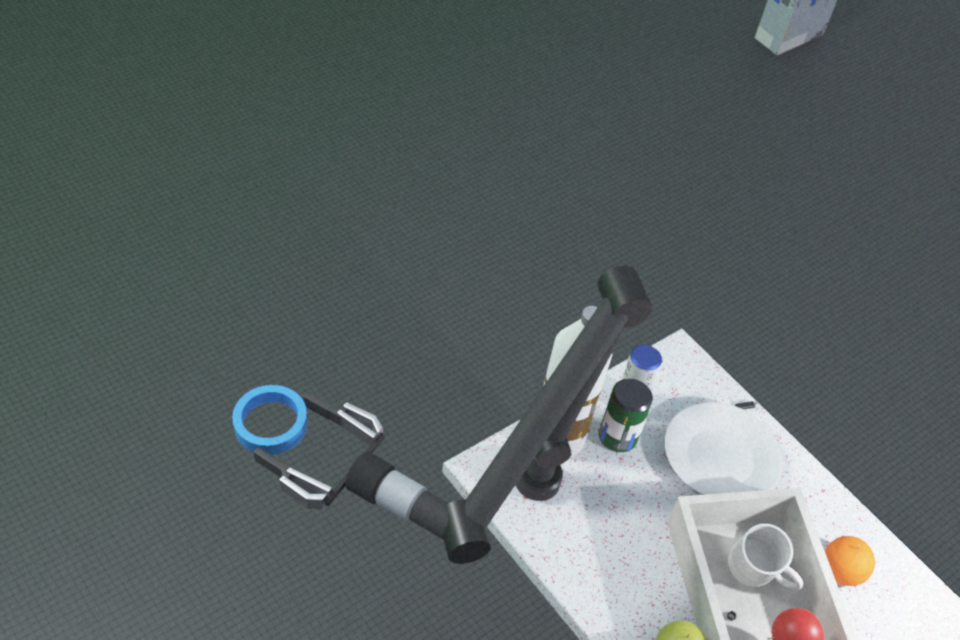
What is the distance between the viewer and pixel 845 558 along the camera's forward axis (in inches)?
71.94

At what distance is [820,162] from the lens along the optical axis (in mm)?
3562

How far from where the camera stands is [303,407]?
1.645 meters

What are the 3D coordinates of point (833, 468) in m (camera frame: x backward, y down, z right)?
(-2.850, 0.349, 0.831)

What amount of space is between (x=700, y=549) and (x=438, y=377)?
119.3cm

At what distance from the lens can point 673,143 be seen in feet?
11.625

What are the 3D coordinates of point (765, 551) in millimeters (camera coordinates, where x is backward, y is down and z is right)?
(-1869, 357, 440)

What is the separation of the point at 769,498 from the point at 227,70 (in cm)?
226.9

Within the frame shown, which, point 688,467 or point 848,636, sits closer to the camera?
point 848,636

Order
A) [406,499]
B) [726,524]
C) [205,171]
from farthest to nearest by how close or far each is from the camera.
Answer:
[205,171] > [726,524] > [406,499]

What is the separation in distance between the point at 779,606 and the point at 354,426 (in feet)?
2.343

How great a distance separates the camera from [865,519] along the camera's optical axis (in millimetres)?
1956

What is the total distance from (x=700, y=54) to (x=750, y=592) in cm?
237.3

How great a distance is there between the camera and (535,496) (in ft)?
6.216

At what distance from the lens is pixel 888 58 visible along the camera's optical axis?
393.7 cm

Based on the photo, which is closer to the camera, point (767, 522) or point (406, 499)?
point (406, 499)

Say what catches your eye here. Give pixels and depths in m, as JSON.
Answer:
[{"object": "can", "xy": [625, 415], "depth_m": 1.906}]

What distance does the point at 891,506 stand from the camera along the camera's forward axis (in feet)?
9.183
